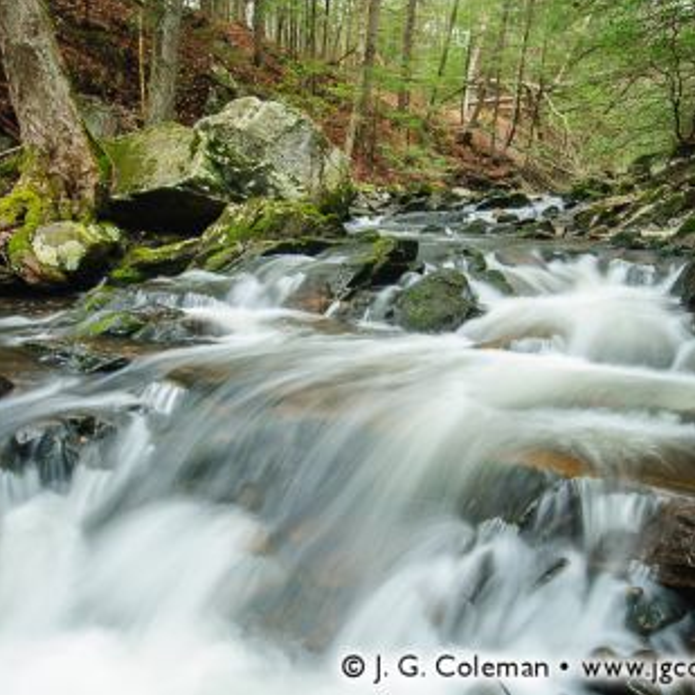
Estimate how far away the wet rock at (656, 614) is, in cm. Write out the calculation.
Opposite edges: (627, 611), (686, 611)
Physical size ≈ 23.8 cm
Size in the image = 686 − 627 = 59 px
Focal length ≈ 690 px
Depth = focal length × physical size ÷ size in the image = 690 × 23.8 ÷ 59 = 278.3 cm
